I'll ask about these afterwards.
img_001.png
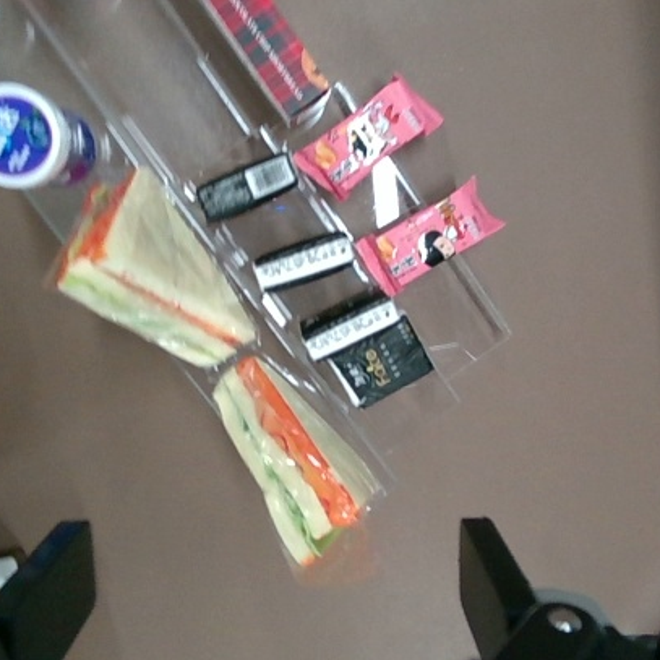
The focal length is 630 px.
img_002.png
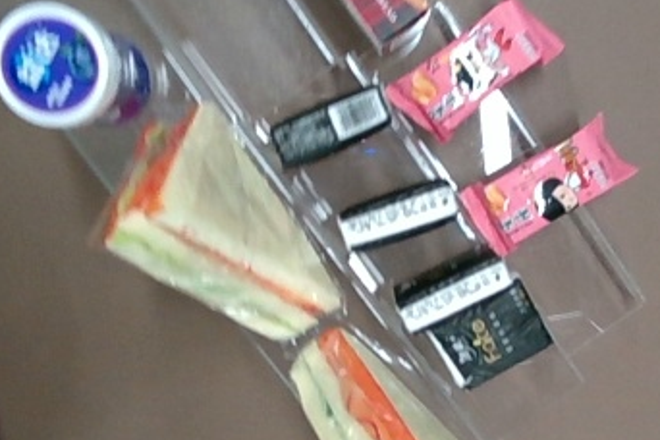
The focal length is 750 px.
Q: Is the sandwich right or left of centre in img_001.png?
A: Left.
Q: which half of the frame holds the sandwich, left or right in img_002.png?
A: Left.
